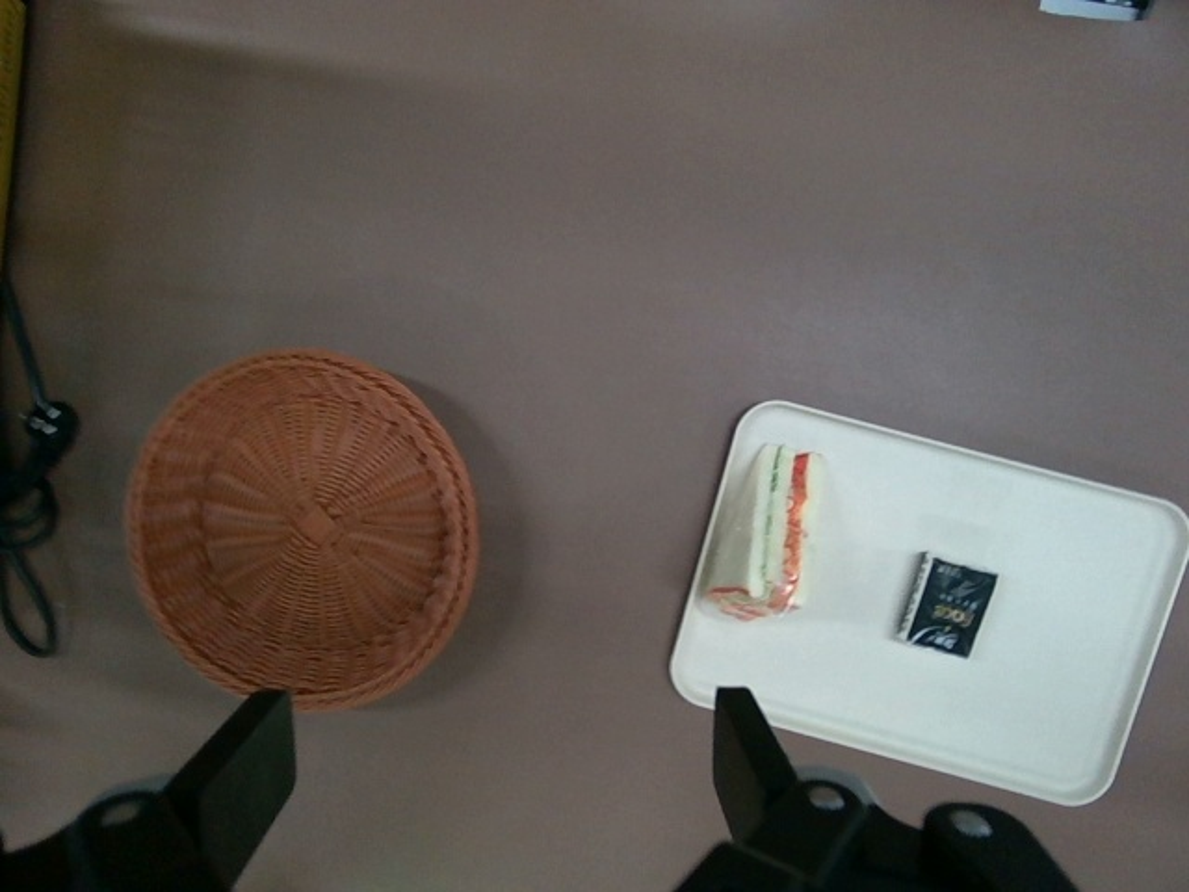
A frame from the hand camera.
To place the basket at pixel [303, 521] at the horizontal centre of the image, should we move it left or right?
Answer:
right
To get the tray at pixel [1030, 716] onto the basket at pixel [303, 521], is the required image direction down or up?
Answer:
up
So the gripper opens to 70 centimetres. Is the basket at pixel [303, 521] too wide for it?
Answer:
no
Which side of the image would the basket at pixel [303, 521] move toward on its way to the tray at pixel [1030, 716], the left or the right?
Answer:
right
